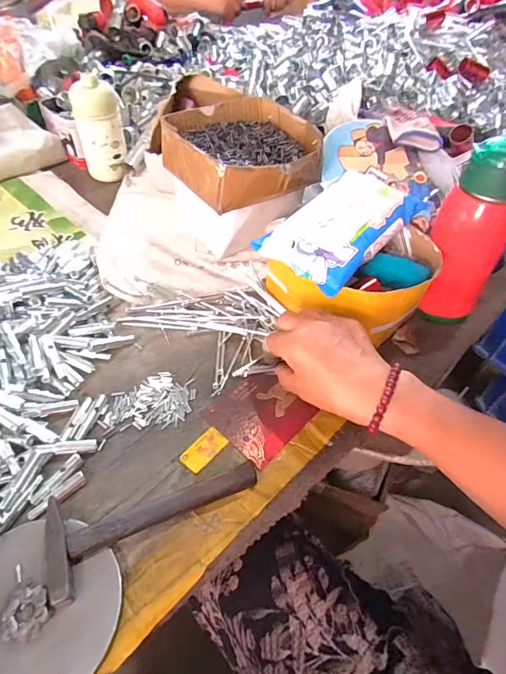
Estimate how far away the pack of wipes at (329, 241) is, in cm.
43.1
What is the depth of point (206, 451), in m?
0.384
